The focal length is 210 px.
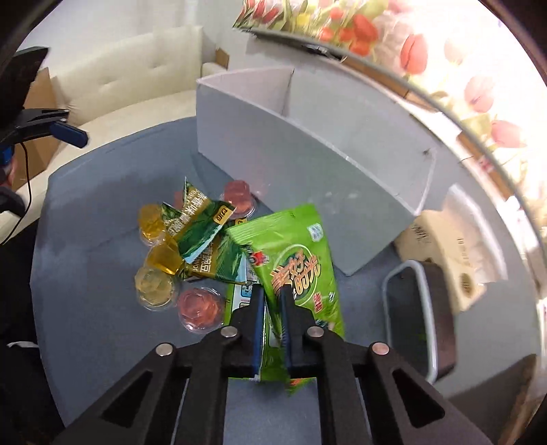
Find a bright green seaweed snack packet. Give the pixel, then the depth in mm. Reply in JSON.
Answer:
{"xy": [294, 253], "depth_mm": 130}

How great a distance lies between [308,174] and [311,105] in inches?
8.08

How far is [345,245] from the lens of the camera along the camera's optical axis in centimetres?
24.3

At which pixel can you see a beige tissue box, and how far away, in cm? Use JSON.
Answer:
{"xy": [448, 246], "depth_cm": 21.3}

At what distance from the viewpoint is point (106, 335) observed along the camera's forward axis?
0.168 m

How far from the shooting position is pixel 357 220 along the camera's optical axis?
208 millimetres

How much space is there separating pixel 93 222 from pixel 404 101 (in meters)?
0.598

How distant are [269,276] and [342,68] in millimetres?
505

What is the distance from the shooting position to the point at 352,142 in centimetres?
31.6

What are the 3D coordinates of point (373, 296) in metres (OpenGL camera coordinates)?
(0.147, -0.086, -0.266)

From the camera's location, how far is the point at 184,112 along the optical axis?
886 millimetres

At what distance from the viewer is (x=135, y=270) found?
221 millimetres

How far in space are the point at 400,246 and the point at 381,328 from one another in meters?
0.144

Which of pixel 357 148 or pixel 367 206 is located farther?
pixel 357 148

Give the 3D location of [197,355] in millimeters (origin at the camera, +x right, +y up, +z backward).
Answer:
(-25, -41, -61)

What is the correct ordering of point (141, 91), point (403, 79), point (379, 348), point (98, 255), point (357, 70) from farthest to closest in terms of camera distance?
point (141, 91), point (357, 70), point (403, 79), point (98, 255), point (379, 348)

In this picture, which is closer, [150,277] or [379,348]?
[379,348]

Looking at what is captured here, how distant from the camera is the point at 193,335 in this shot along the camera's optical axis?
19.9 cm

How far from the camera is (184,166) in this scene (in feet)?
1.083
